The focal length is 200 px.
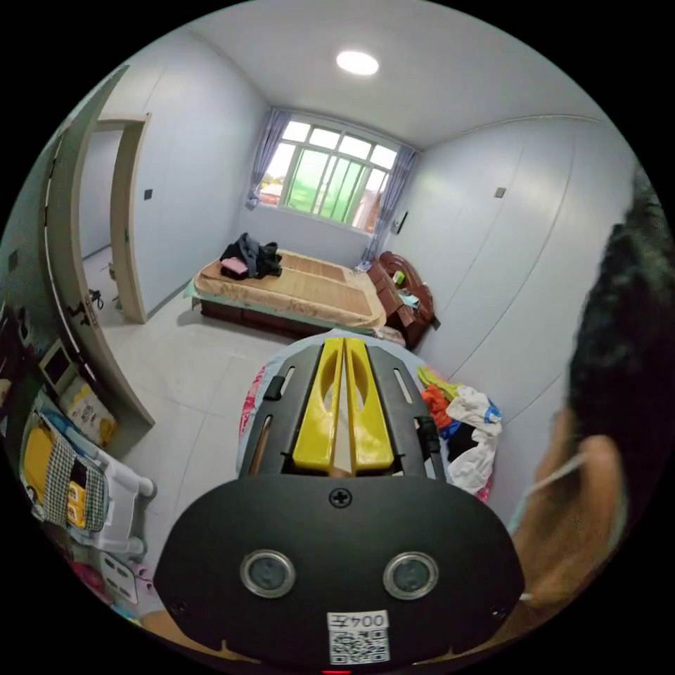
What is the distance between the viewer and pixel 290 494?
4.6 cm

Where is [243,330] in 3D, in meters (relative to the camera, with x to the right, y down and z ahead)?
(-1.259, -0.182, 2.390)

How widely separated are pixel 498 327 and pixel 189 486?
2618 mm

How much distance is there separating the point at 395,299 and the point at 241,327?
2046mm

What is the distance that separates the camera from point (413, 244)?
2.704m

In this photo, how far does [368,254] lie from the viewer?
3941mm

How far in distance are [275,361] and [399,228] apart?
11.484 ft

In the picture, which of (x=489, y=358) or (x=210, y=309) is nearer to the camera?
(x=489, y=358)

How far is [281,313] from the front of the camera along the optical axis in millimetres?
2282

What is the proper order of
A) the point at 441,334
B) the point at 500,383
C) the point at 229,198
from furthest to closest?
the point at 229,198 > the point at 441,334 > the point at 500,383

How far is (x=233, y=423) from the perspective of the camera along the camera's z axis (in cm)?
153.1

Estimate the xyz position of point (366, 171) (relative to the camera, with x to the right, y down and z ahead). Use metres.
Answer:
(0.521, -3.508, 3.086)

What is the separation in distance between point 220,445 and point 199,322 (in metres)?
1.659

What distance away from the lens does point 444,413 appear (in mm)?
1042

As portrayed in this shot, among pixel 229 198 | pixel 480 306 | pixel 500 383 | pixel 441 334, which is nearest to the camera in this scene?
pixel 500 383

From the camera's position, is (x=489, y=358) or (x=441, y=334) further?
(x=441, y=334)

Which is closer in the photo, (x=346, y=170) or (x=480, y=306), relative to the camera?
(x=480, y=306)

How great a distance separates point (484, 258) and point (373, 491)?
2019 millimetres

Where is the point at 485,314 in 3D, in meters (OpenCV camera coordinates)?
(1.167, -0.244, 1.343)

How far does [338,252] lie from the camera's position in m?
3.962

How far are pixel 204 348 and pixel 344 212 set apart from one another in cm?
363.8

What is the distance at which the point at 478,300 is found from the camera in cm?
143.5

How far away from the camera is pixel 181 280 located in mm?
2420
